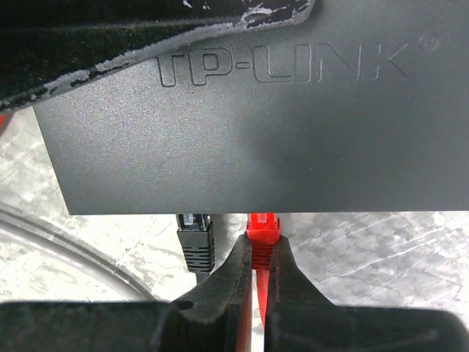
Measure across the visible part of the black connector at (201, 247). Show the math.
Physical span: about 1.3 cm
Edge pixels: (182, 249), (213, 246)
Span in pixels = sqrt((213 - 182)^2 + (249 - 246)^2) = 31 px
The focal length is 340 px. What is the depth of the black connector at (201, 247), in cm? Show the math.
Distance = focal length * physical span / span in pixels = 340 * 1.3 / 31 = 14.3 cm
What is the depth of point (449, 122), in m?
0.10
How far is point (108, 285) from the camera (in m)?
0.16
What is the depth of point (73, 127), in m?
0.10
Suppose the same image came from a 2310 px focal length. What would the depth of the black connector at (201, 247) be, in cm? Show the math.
Distance = focal length * physical span / span in pixels = 2310 * 1.3 / 31 = 96.9 cm
